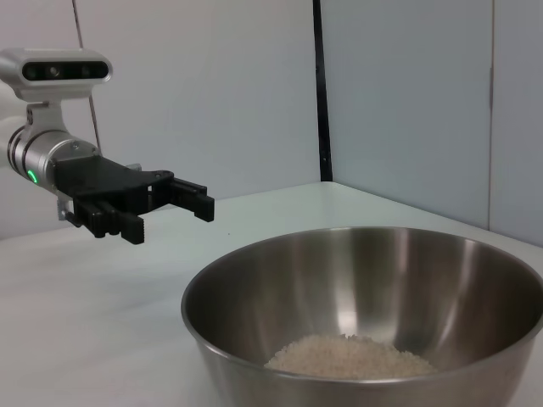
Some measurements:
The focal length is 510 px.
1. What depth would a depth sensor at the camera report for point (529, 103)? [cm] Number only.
57.1
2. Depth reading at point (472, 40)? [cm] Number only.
62.8
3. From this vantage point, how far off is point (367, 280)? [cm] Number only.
41.3
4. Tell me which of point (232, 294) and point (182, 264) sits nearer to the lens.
point (232, 294)
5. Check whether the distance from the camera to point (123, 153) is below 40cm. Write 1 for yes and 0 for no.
0
